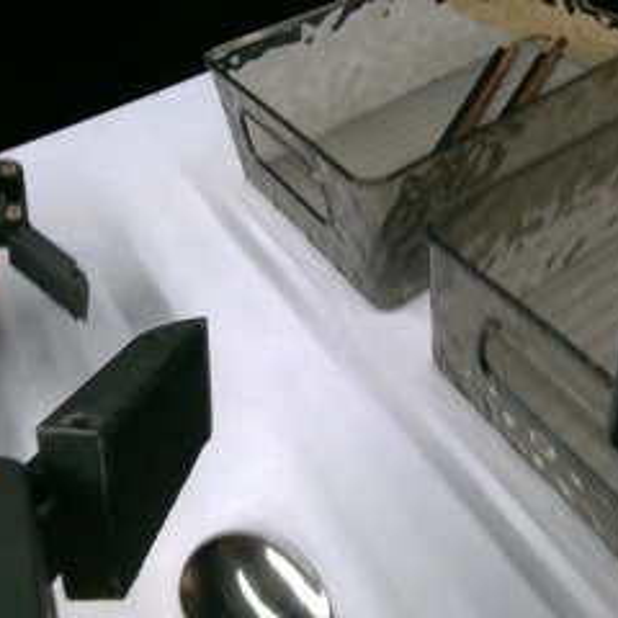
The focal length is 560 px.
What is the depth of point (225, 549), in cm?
18.8
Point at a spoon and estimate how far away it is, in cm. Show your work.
Location: (248, 578)
Opposite edges: (184, 575), (315, 575)
Apparent size = 315 - 184 = 131 px
Real size ≈ 4.4 cm
Distance = focal length · real size / apparent size = 560 · 4.4 / 131 = 18.8 cm
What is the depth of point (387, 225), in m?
0.225
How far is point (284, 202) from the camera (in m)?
0.304
